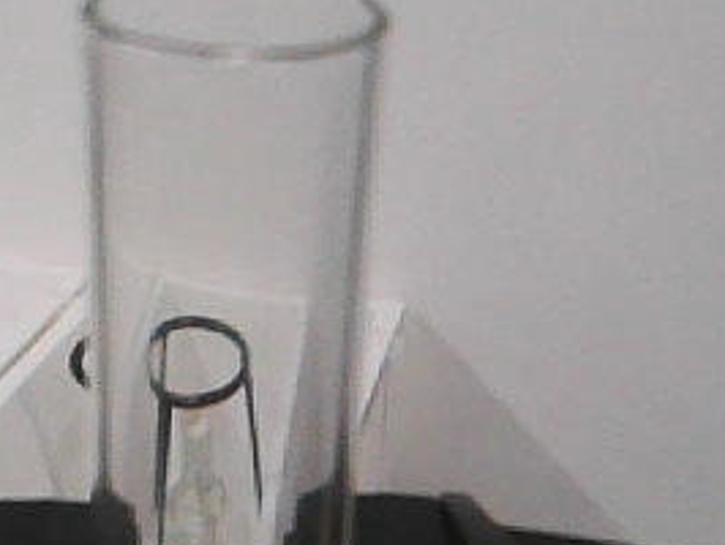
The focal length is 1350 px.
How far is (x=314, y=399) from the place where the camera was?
0.111 meters

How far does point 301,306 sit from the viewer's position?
10.7cm

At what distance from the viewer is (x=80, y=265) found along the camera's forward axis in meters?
0.677

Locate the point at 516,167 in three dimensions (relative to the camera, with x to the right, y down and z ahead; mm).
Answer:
(69, -48, 624)

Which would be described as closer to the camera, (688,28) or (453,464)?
(688,28)

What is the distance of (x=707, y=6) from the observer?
0.586m

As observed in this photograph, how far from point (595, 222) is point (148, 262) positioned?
1.740 ft

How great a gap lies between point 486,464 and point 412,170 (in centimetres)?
15.4

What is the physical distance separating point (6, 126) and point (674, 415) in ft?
1.148

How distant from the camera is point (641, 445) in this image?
0.661m

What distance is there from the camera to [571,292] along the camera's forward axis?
64.0cm

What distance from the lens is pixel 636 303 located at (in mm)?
637

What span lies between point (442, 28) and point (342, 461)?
505 mm

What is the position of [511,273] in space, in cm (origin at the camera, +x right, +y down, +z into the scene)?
(6.9, 0.1, 64.3)

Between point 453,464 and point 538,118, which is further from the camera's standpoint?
point 453,464

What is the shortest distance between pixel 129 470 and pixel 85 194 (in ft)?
1.747

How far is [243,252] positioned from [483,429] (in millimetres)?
572

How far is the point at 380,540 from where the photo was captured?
0.368ft

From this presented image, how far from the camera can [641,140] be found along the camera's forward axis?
61.0cm

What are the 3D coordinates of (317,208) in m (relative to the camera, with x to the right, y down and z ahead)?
(-0.004, -0.005, 0.109)
